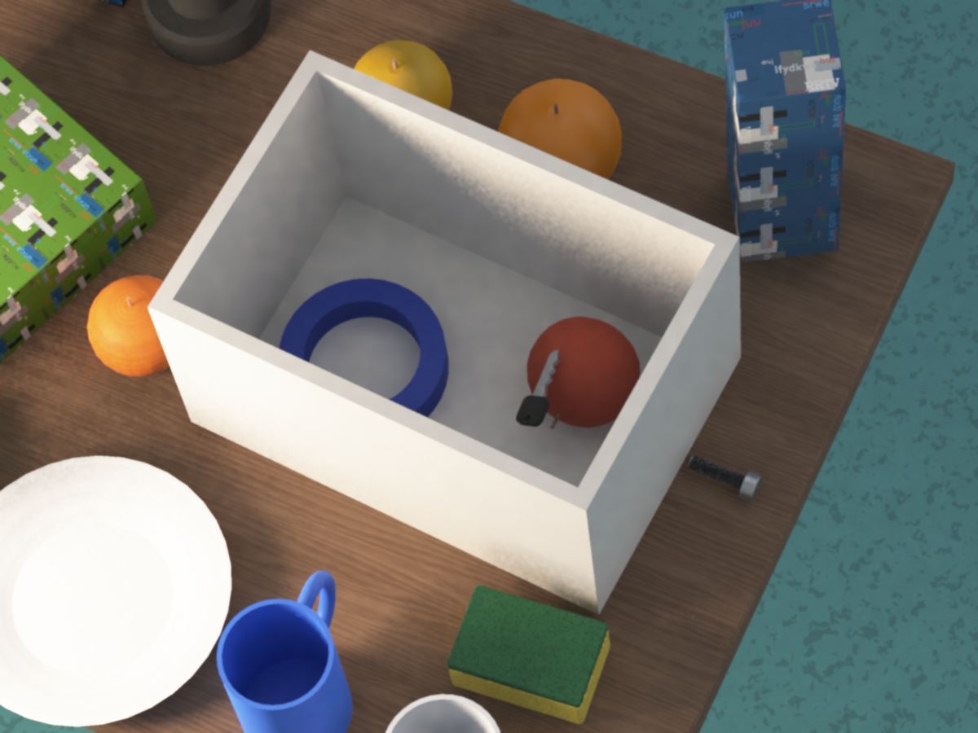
Looking through the camera, the plate at x=105, y=590 is about 2.10 metres away.
The direct distance between the box at x=784, y=127 and the key at x=538, y=401 works out to 0.23 metres.
Looking through the camera, the bolt at x=729, y=476 is about 2.10 metres away.
